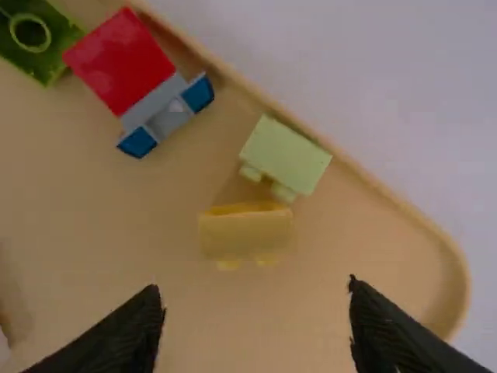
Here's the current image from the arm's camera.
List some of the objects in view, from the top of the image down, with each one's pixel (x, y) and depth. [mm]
green toy block: [34, 36]; 125 mm
red toy block: [120, 60]; 118 mm
green toy block: [295, 163]; 119 mm
wooden tray: [85, 224]; 146 mm

